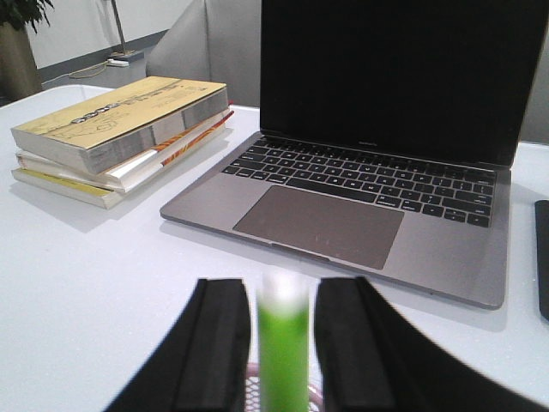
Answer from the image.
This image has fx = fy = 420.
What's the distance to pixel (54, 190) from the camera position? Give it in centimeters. 46.9 centimeters
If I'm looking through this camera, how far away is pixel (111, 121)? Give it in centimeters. 46.2 centimeters
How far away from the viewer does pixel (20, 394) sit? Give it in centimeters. 26.5 centimeters
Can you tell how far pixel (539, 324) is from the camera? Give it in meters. 0.288 meters
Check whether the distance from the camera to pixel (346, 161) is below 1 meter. Yes
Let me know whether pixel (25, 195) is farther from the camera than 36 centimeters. Yes
